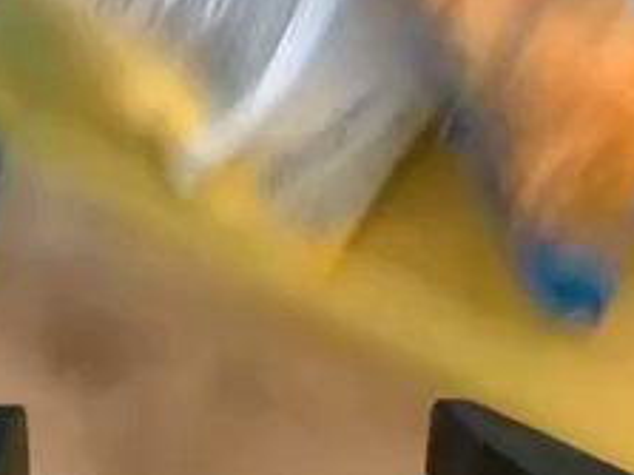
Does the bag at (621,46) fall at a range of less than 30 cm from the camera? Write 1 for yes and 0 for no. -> 1
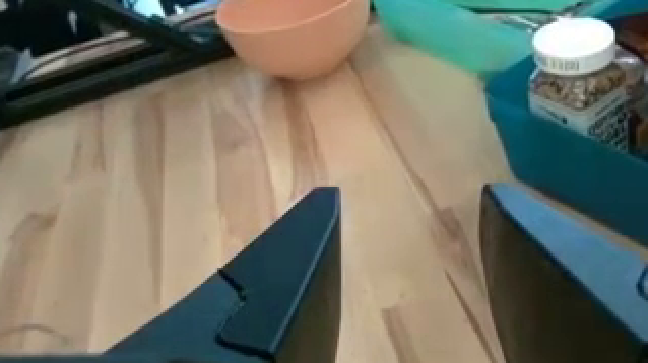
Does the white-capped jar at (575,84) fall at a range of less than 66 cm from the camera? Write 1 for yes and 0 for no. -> 1
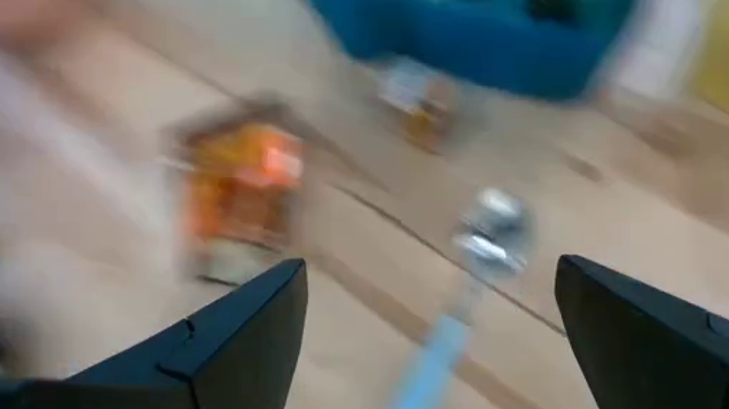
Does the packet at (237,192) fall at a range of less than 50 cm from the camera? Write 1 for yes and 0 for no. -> 1
